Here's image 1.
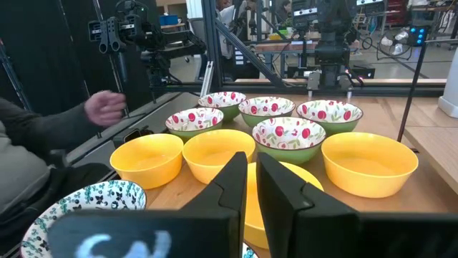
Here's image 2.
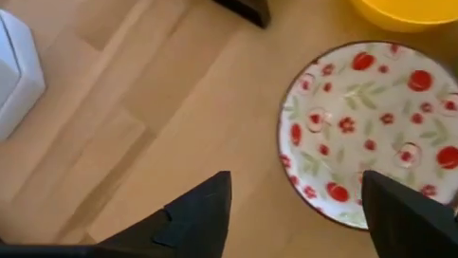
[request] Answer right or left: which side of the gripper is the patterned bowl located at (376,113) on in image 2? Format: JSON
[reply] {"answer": "right"}
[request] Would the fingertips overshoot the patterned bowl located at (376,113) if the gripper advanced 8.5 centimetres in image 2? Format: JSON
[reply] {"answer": false}
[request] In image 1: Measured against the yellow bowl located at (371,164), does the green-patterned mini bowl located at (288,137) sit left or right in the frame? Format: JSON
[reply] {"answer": "left"}
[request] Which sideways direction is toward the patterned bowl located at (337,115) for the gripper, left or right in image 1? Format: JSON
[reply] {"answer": "right"}
